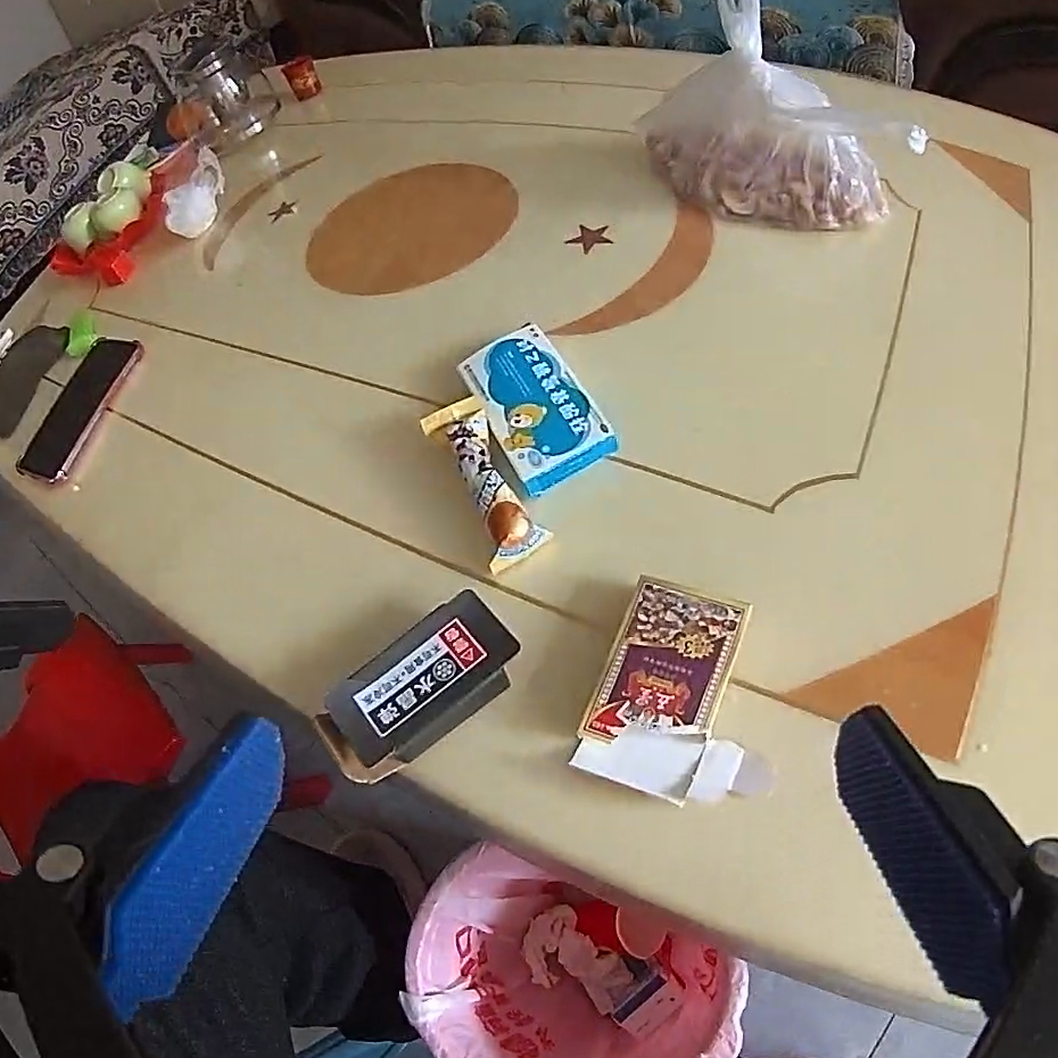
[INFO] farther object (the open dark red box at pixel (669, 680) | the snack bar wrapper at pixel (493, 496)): snack bar wrapper
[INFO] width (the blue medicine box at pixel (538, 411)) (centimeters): 6
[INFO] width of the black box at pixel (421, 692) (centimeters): 6
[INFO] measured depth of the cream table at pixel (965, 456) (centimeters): 37
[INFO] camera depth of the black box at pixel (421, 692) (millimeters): 339
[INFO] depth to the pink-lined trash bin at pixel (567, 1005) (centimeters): 58
